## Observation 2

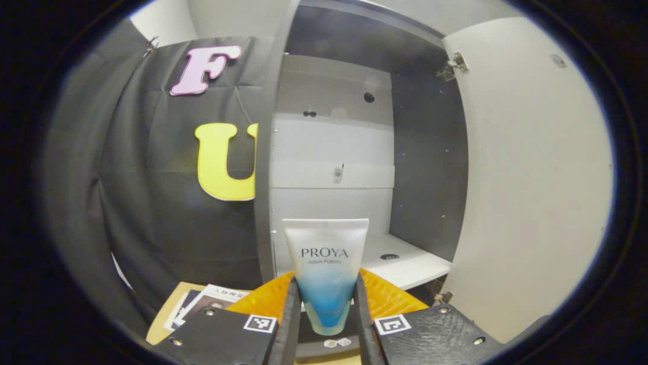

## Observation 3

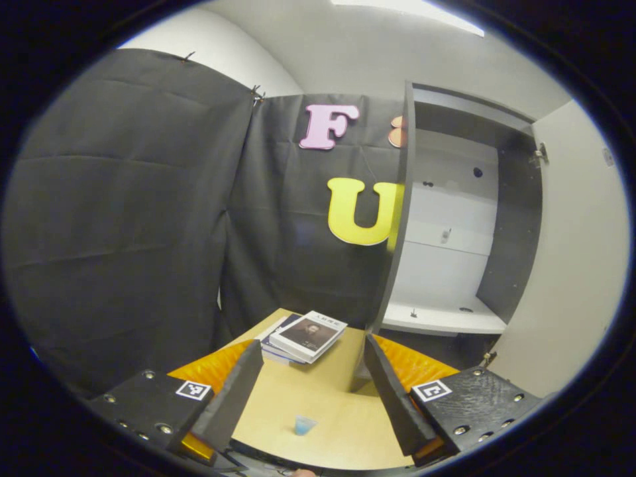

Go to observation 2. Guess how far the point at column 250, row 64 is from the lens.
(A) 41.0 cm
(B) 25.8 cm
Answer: B
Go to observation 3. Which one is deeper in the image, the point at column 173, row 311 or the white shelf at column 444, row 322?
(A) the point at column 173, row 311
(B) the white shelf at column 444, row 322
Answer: A
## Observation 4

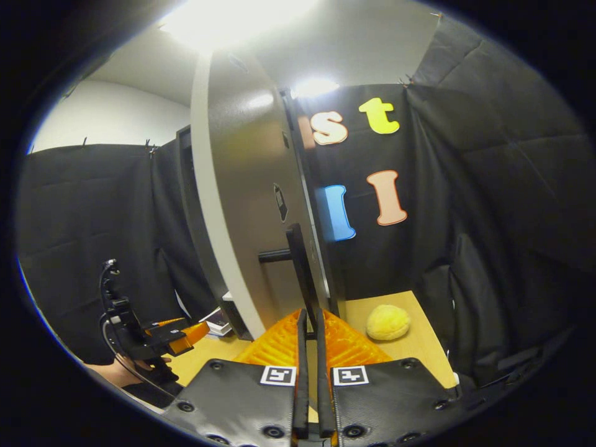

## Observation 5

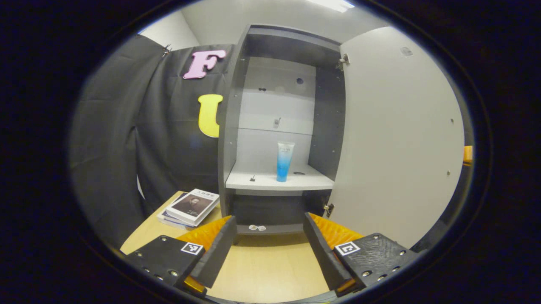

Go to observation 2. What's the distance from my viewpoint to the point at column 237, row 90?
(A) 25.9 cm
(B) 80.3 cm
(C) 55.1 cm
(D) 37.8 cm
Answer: A
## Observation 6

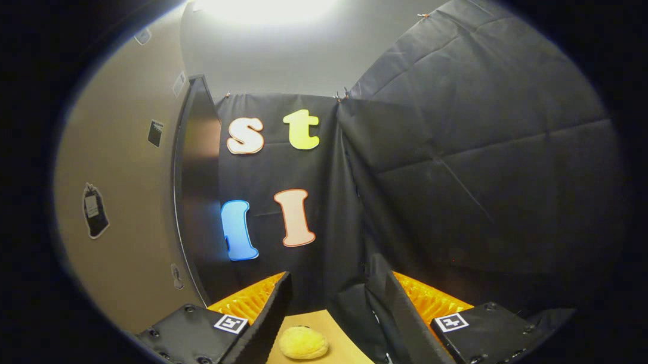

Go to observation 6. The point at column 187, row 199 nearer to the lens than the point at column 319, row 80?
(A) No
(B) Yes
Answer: B
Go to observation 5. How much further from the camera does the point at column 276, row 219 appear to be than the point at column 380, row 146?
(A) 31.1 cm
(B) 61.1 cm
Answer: A
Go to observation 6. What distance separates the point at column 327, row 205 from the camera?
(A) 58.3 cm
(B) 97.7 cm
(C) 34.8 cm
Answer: B
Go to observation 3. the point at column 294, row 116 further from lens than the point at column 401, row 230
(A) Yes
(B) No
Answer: A
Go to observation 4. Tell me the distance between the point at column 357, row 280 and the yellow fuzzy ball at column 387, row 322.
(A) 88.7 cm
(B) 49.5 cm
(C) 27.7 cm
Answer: B
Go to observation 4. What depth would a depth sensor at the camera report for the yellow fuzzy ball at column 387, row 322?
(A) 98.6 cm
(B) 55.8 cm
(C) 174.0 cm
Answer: B
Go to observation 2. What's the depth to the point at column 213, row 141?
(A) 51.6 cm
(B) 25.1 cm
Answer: B
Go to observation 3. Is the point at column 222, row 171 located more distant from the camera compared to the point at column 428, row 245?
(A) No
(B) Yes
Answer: B
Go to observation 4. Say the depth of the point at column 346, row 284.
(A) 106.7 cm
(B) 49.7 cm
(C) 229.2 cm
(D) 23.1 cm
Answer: A
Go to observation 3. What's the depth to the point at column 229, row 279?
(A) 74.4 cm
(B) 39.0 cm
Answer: B
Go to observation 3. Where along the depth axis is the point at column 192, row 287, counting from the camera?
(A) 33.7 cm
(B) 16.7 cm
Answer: A
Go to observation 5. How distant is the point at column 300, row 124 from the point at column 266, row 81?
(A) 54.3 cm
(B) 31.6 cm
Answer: B
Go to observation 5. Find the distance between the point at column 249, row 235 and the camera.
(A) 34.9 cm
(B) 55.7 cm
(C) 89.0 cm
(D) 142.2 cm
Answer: B
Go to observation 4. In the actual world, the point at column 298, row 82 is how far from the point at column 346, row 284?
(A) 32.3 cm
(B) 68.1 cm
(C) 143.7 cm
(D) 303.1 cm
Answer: C
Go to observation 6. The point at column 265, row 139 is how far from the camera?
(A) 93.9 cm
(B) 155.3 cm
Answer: A
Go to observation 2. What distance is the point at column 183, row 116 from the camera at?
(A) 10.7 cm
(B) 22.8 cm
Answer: B
